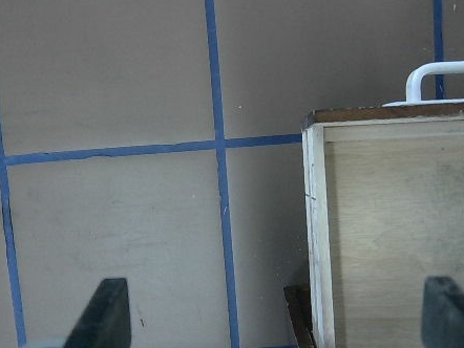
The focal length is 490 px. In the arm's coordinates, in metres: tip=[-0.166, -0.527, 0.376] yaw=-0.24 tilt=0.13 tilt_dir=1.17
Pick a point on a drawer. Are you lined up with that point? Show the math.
Drawer: pixel (441, 249)
Where the gripper would land: (252, 171)
Gap right in the picture ≈ 0.155 m
Gap up in the picture ≈ -0.057 m
Picture right, in the arm's axes = (cos(yaw), sin(yaw)) = (cos(-0.24), sin(-0.24)) = (0.971, -0.238)
Picture up, in the arm's axes = (-sin(yaw), cos(yaw)) = (0.238, 0.971)
Move = gap right × picture right + gap up × picture up = 0.155 × (0.971, -0.238) + (-0.057) × (0.238, 0.971) = (0.137, -0.092) m
Goal = tip + move = (-0.166, -0.527) + (0.137, -0.092) = (-0.029, -0.619) m
Length of the move = √(0.137² + (-0.092)²) = 0.165 m
Lined up (within 0.02 m)? 0.165 ≥ 0.02, so no
